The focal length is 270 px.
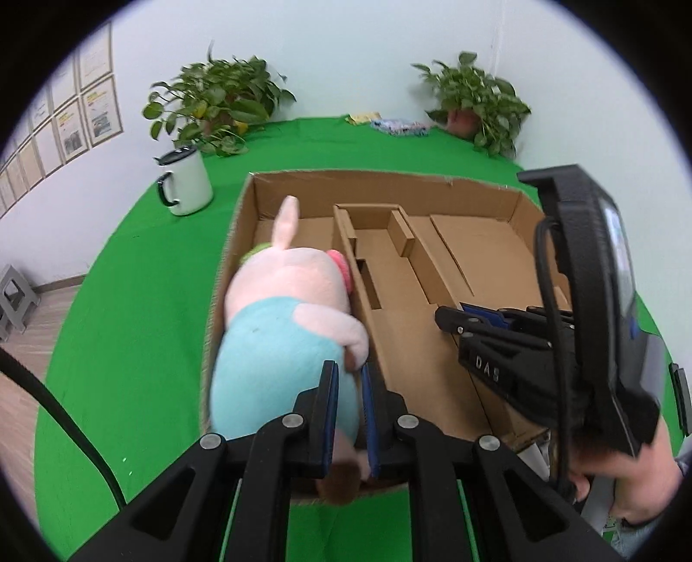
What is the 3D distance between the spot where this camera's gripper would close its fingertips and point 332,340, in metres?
0.02

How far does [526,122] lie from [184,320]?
1.19 m

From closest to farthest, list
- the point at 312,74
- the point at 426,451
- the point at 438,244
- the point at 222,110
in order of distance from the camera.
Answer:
the point at 426,451, the point at 438,244, the point at 222,110, the point at 312,74

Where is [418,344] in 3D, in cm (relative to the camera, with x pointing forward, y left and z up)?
(19.7, -5.3, -3.6)

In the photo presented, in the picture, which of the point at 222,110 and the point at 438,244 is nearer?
the point at 438,244

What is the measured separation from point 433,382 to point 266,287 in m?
0.13

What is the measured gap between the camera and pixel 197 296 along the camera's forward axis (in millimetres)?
286

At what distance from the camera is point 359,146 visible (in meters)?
0.66

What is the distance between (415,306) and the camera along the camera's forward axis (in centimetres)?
24.4

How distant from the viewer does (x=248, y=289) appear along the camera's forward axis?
0.564ft

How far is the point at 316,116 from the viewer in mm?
927

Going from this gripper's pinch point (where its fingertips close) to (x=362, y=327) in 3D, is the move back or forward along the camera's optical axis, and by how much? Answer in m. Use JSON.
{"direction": "forward", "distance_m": 0.032}

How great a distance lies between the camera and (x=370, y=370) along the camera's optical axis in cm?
11.3

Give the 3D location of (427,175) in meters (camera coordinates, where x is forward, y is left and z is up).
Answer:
(0.357, -0.118, 0.185)

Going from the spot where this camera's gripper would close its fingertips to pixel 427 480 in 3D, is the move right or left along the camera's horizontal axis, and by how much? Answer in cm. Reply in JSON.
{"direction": "right", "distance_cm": 2.0}

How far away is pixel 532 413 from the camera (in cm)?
9.0

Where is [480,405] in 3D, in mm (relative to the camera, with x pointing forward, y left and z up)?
(166, -96, -78)

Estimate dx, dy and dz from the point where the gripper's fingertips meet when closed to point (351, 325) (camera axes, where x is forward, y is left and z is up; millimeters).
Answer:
(26, -2, 19)

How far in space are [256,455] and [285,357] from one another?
7.0cm

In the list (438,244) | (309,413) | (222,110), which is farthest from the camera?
(222,110)

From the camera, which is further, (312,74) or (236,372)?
(312,74)

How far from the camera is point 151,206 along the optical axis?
1.429 feet

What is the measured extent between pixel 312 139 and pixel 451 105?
569 millimetres

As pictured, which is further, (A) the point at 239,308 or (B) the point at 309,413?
(A) the point at 239,308

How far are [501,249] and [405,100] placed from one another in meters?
0.94

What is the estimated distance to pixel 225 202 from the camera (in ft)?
1.41

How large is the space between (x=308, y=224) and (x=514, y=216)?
370 millimetres
